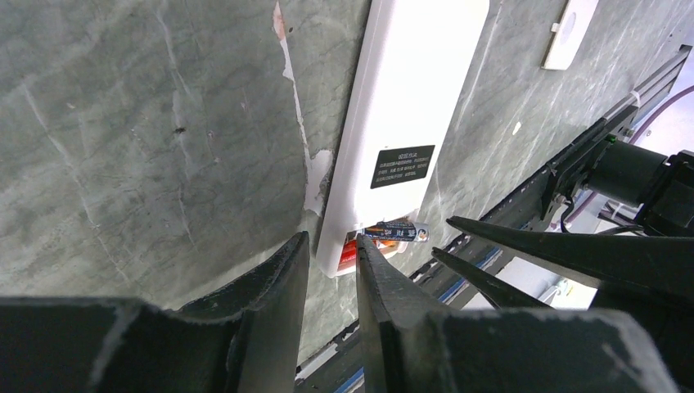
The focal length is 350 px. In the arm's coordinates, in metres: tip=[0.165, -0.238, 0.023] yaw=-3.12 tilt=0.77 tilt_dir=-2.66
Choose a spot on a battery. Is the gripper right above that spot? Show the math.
Battery: at (403, 231)
Where the gripper would land: (321, 231)
Error right in the image ≈ 0.039 m
Error up in the image ≈ -0.011 m
Image right, in the arm's axes = (cos(yaw), sin(yaw)) = (cos(-3.12), sin(-3.12)) = (-1.000, -0.022)
Image up, in the arm's axes = (-sin(yaw), cos(yaw)) = (0.022, -1.000)
Move = error right × image right + error up × image up = 0.039 × (-1.000, -0.022) + (-0.011) × (0.022, -1.000) = (-0.039, 0.010) m
Goal = tip + move = (0.165, -0.238) + (-0.039, 0.010) = (0.126, -0.228) m
Distance to move = √((-0.039)² + 0.010²) = 0.040 m
Lined up (within 0.02 m)? 0.040 ≥ 0.02, so no
